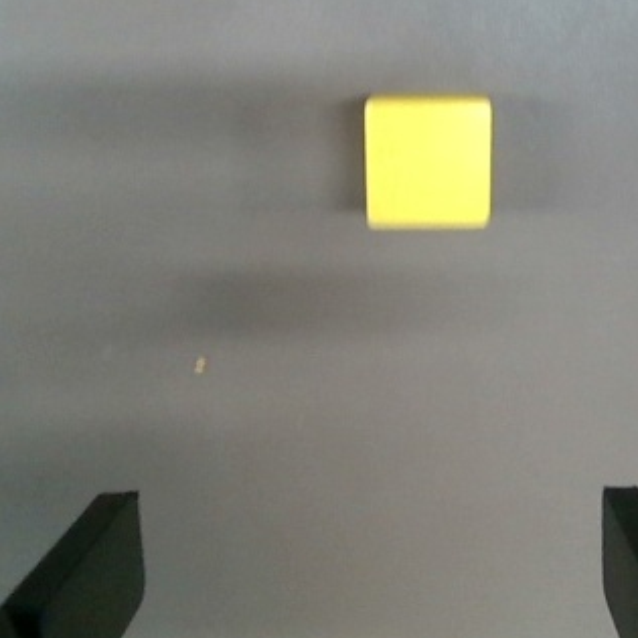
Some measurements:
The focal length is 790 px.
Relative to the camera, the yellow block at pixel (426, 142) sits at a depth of 30.3 cm.
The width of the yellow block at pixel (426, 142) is 4.8 cm.
